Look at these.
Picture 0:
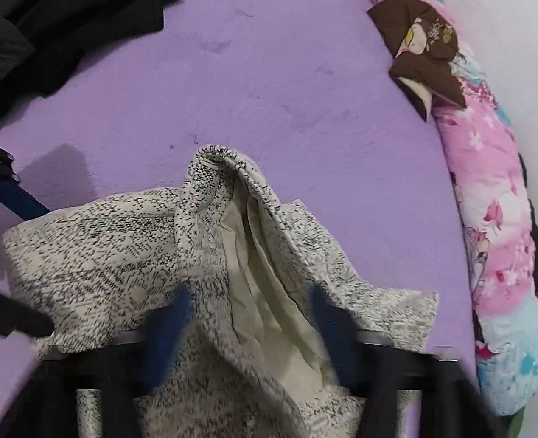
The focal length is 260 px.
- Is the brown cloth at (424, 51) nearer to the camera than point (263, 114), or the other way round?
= point (263, 114)
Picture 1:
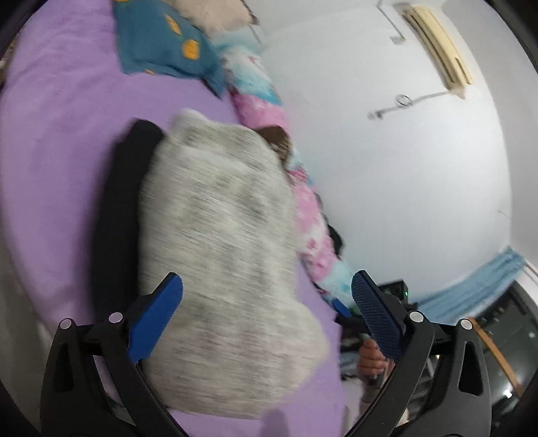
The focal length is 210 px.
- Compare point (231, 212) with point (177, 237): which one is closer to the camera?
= point (177, 237)
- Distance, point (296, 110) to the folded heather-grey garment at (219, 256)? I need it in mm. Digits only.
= 1528
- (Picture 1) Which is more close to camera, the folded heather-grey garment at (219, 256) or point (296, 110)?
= folded heather-grey garment at (219, 256)
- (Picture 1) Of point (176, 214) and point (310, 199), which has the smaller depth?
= point (176, 214)
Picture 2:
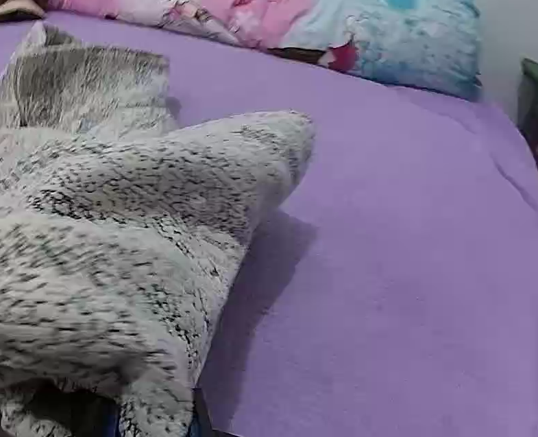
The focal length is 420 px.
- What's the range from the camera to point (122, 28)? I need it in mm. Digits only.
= 730
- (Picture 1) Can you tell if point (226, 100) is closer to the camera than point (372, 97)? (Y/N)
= Y
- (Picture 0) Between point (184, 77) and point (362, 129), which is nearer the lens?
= point (184, 77)
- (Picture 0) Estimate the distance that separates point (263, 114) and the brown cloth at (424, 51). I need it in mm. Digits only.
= 596
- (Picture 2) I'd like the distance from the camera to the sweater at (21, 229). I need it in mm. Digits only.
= 112
